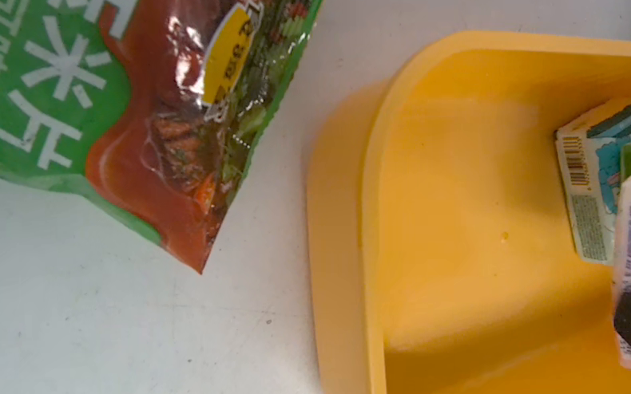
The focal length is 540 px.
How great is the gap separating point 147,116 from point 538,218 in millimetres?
215

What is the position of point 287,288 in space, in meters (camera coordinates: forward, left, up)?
(0.215, 0.010, -0.034)

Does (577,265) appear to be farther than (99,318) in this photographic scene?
Yes

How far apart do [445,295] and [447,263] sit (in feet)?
0.048

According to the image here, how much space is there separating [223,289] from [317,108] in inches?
2.94

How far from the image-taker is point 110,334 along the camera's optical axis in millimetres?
186

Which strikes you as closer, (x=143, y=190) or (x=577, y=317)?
(x=143, y=190)

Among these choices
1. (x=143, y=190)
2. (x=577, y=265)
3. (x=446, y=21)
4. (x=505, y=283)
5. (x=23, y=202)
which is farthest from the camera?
(x=577, y=265)

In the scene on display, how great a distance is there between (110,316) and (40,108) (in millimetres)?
75

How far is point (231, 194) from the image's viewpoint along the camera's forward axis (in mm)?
183

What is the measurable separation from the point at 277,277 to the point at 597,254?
0.176 metres

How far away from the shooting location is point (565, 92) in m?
0.265

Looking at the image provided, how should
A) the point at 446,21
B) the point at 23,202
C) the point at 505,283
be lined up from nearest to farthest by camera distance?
the point at 23,202, the point at 446,21, the point at 505,283

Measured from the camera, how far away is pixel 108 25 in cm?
13.1

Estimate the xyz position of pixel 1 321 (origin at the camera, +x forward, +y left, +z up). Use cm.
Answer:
(17.1, 9.2, -3.6)

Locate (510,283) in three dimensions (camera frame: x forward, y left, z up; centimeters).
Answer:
(27.2, -10.4, -4.3)

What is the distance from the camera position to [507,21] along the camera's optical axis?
26.1 centimetres

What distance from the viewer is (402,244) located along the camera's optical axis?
237 mm

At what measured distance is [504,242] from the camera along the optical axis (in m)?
0.267

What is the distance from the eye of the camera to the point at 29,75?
133 millimetres

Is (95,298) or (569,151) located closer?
(95,298)

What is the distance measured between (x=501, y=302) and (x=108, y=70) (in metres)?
0.213

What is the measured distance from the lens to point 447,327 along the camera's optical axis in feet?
0.832
